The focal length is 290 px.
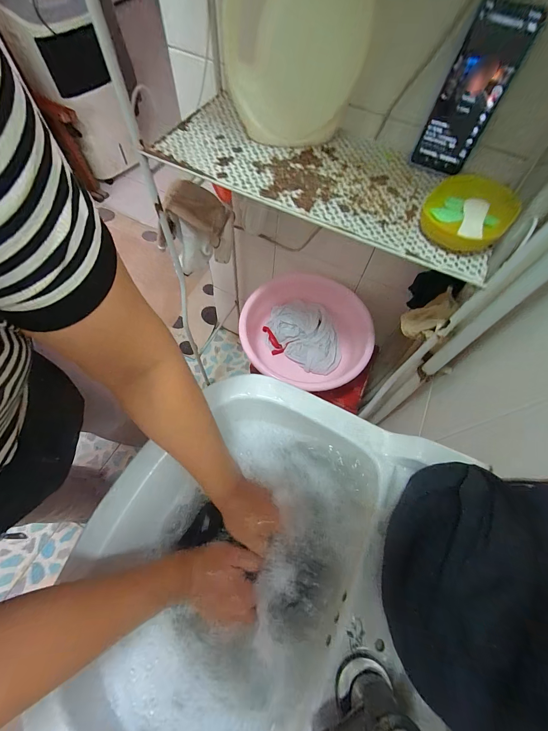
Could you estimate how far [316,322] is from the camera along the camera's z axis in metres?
0.895

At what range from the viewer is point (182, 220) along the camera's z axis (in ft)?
1.971

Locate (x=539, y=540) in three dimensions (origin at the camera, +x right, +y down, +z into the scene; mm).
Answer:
(208, 137, 231)

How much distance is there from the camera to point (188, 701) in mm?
305

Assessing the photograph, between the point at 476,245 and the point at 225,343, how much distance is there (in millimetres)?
1167

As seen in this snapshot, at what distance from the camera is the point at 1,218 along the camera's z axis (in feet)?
0.441

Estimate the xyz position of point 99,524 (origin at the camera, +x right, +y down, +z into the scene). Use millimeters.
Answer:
(-206, 188, 347)

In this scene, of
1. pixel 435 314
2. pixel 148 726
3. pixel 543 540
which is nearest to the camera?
pixel 543 540

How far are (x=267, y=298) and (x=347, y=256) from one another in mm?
255

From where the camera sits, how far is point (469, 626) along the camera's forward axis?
226 mm

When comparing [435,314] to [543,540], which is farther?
[435,314]

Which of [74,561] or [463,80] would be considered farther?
[463,80]

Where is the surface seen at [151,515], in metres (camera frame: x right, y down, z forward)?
(-0.158, 0.193, 0.379)

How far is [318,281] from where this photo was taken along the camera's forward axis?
87.5 centimetres

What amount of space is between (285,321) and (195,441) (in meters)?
0.624

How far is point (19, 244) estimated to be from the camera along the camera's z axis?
0.469ft

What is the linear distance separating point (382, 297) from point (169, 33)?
771mm

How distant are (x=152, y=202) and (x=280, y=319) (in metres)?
0.455

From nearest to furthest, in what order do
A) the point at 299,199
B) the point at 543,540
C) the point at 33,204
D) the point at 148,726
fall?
1. the point at 33,204
2. the point at 543,540
3. the point at 148,726
4. the point at 299,199

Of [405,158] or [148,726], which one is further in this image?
[405,158]

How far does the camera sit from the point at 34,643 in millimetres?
220

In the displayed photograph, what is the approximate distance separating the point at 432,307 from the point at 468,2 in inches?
16.96

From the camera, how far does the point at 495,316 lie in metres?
0.439
